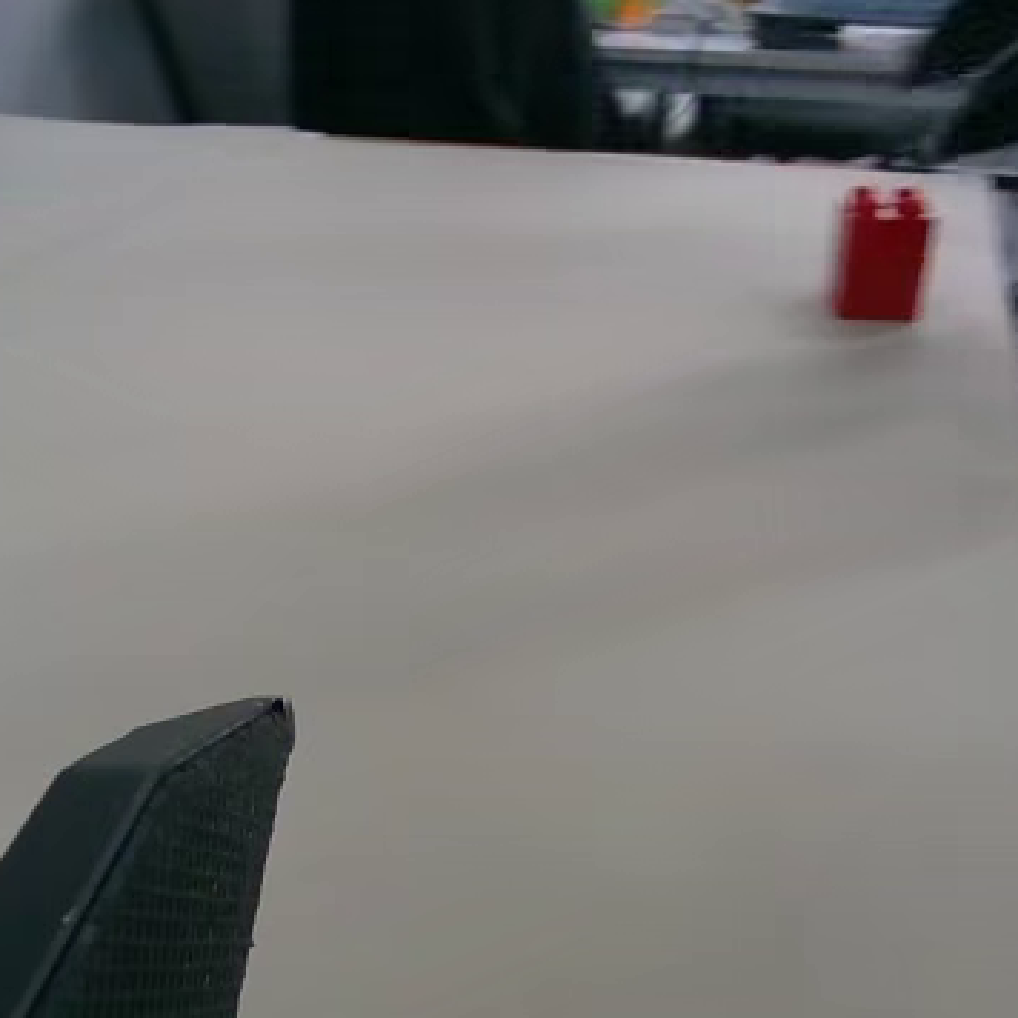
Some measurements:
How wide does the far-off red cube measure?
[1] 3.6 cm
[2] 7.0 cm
1

